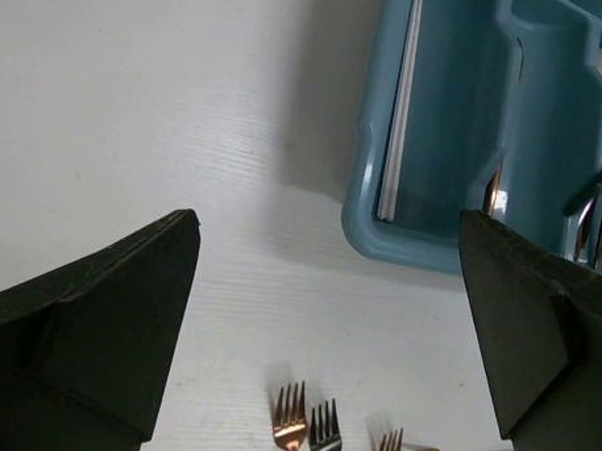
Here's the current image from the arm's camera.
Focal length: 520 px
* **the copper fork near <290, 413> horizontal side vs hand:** left
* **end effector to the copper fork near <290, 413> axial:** 21 mm
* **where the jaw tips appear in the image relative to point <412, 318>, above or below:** above
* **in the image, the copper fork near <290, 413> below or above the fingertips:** below
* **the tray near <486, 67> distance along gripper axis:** 267 mm
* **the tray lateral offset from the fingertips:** 130 mm right
